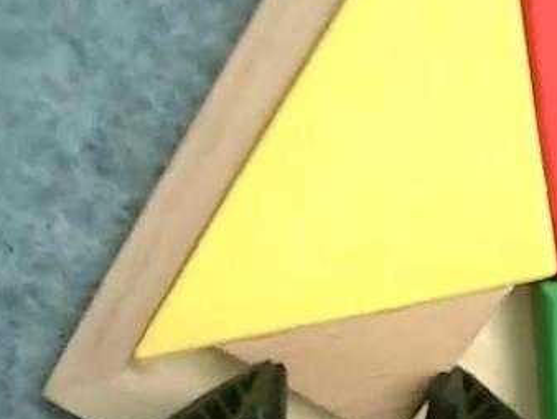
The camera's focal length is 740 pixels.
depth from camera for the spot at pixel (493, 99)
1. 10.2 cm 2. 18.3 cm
1.
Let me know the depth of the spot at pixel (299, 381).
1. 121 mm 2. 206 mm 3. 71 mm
1.
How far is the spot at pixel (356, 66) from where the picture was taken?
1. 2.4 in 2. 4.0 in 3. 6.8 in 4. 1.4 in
2.
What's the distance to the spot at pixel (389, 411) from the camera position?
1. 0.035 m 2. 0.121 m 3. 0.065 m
2.
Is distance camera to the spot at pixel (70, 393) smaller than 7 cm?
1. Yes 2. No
2.
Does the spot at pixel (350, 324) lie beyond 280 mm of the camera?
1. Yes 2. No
2.
